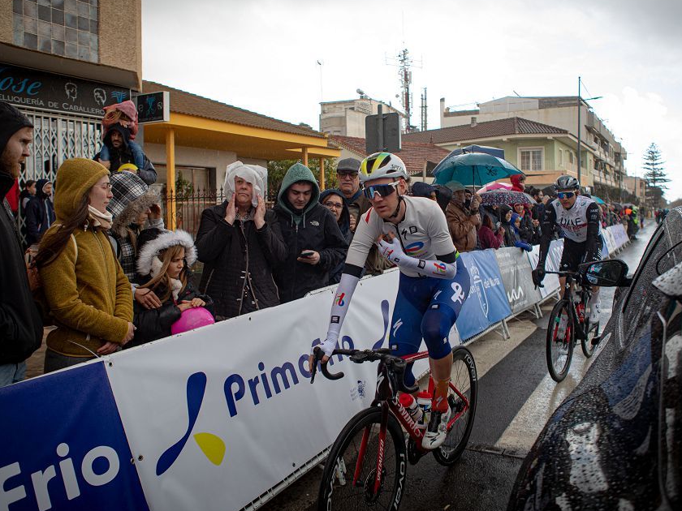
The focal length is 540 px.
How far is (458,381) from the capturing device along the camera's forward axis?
14.4 ft

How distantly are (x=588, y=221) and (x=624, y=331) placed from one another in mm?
5473

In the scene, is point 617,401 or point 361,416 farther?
point 361,416

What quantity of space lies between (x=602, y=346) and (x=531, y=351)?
494 centimetres

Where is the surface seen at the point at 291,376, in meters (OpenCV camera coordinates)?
(-0.35, 0.85, 3.78)

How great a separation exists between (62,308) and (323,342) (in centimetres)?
150

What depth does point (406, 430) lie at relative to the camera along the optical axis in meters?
3.48

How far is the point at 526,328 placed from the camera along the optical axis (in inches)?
344

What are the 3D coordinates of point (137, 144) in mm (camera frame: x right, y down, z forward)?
(-2227, -1213, 5838)

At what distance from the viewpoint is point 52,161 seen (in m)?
10.2

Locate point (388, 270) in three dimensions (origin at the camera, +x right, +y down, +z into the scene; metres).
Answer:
(0.53, 0.17, 6.12)

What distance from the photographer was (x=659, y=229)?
3016mm

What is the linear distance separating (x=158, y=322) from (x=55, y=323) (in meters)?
0.78

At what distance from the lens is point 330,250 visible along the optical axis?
554cm

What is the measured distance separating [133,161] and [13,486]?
426cm

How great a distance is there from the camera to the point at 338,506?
2876 millimetres

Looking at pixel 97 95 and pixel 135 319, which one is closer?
pixel 135 319

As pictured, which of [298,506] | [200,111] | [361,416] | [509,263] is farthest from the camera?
[200,111]

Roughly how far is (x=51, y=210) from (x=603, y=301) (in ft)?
35.2

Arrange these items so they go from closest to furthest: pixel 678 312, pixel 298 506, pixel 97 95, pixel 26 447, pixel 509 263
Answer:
pixel 678 312, pixel 26 447, pixel 298 506, pixel 509 263, pixel 97 95

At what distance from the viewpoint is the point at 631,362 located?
5.97 ft

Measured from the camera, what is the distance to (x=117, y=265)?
354 cm

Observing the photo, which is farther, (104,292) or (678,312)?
(104,292)
